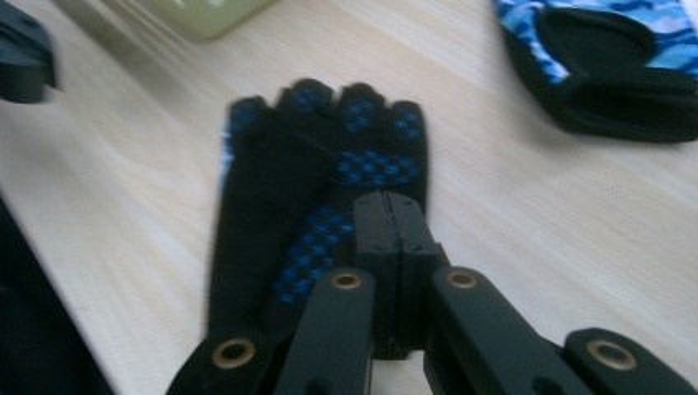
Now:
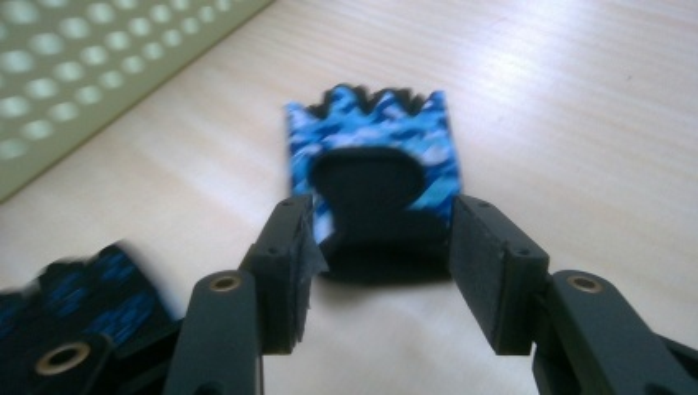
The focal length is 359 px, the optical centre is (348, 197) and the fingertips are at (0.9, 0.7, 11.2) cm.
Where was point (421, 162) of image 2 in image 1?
[651, 29]
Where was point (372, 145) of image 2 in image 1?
[595, 9]
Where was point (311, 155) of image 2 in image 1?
[536, 9]
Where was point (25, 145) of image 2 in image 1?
out of view
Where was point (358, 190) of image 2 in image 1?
[584, 46]
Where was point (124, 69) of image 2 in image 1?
out of view
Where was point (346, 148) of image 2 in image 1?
[569, 8]
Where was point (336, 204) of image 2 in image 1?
[572, 52]
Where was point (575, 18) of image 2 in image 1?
out of view
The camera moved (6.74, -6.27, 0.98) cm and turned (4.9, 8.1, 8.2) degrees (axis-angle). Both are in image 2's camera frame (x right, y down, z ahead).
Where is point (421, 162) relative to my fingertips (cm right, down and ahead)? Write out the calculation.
In image 1: (651, 29)
Lens distortion: small
Corrected for the turn = (651, 29) rotated by (-4.9, -8.1, -8.2) degrees = (544, 46)
Parallax in x = 544 − 421 = 123 px
Pixels from centre = 544 − 348 = 196 px
Depth = (focal length × move right − pixels from centre × move ahead) / parallax = (359 × 6.74 − 196 × 0.98) / 123 = (2419.66 − 192.08) / 123 = 2227.58 / 123 = 18.1 cm
Right of the camera = (x − centre x) × depth / focal length = (421 − 348) × 18.1 / 359 = 3.7 cm
Down from the camera = (y − centre y) × depth / focal length = (162 − 197) × 18.1 / 359 = -1.8 cm
Offset = (right, down, depth) − fingertips = (3.7, -1.8, 18.1) − (0.9, 0.7, 11.2) = (2.8, -2.5, 6.9) cm
Between the fingers? no
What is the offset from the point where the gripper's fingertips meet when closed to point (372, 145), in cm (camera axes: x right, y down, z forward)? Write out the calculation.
In image 1: (595, 9)
Lens distortion: small
Corrected for the turn = (595, 9) rotated by (-4.9, -8.1, -8.2) degrees = (495, 33)
Parallax in x = 495 − 372 = 123 px
Pixels from centre = 495 − 348 = 147 px
Depth = (focal length × move right − pixels from centre × move ahead) / parallax = (359 × 6.74 − 147 × 0.98) / 123 = (2419.66 − 144.06) / 123 = 2275.6 / 123 = 18.5 cm
Right of the camera = (x − centre x) × depth / focal length = (372 − 348) × 18.5 / 359 = 1.2 cm
Down from the camera = (y − centre y) × depth / focal length = (145 − 197) × 18.5 / 359 = -2.7 cm
Offset = (right, down, depth) − fingertips = (1.2, -2.7, 18.5) − (0.9, 0.7, 11.2) = (0.3, -3.4, 7.3) cm
Between the fingers? no
